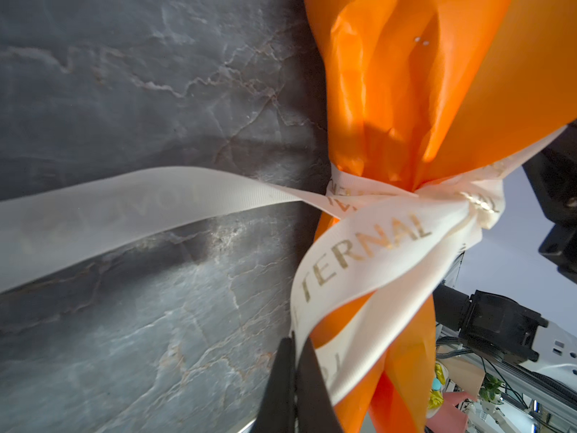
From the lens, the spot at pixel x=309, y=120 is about 0.148 meters away.
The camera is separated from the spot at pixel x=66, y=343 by 0.093 meters.
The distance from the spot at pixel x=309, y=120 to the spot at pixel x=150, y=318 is 0.129 meters.
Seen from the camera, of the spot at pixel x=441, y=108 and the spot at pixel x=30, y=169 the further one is the spot at pixel x=441, y=108.
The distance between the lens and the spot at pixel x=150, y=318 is 0.113 meters.
